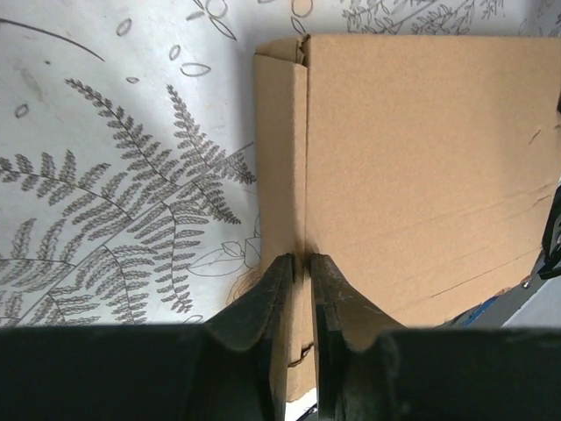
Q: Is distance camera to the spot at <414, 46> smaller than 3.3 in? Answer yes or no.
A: no
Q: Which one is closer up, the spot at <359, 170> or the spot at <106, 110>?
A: the spot at <106, 110>
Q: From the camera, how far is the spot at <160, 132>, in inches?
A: 5.2 in
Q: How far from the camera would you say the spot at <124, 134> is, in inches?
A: 5.0 in
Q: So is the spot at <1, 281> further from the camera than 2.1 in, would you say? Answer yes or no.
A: yes
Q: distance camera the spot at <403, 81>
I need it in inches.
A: 5.4 in
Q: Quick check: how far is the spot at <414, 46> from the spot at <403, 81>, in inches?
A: 0.5 in
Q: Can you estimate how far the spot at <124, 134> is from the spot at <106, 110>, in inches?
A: 0.4 in
